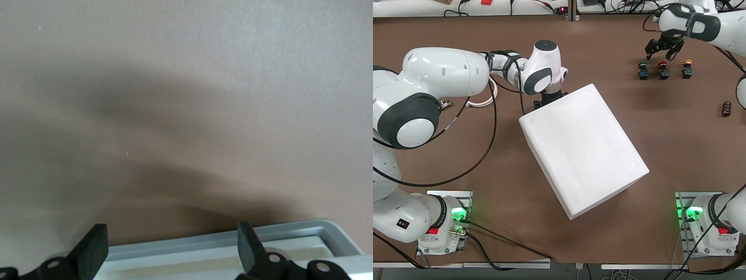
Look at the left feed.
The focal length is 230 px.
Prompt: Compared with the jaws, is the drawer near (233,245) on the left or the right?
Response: Right

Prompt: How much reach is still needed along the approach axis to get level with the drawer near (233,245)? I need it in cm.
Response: 3.1 cm

